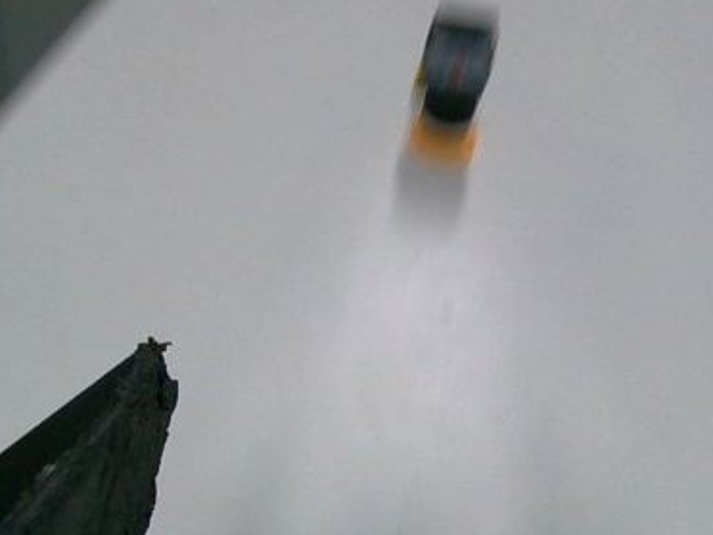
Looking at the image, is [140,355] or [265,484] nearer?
[140,355]

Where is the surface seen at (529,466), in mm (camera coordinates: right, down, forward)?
(71, 81, 313)

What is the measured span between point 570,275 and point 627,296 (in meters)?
0.032

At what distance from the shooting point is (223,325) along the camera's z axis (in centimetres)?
37.2

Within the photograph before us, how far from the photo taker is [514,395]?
1.121ft

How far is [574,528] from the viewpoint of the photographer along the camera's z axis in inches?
11.57

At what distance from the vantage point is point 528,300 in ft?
1.282

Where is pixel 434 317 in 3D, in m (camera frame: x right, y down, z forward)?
(0.039, 0.024, 0.378)

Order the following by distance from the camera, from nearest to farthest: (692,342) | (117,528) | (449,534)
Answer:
(117,528) → (449,534) → (692,342)

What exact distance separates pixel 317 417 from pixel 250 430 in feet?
0.092

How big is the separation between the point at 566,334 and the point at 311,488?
147 millimetres

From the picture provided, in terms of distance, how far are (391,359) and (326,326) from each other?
0.121 ft

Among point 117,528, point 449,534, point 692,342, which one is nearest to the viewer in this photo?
point 117,528

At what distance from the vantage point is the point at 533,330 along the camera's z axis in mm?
373

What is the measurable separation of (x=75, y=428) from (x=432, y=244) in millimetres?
347

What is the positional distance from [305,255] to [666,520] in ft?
0.704

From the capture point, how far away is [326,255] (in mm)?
412

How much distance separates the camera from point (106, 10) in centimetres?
61.5

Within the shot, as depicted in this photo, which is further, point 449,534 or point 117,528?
point 449,534

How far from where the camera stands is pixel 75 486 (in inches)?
3.08

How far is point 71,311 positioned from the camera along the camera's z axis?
0.377 metres

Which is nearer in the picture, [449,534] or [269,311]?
[449,534]

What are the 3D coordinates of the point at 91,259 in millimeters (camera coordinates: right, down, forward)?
(-136, -4, 404)
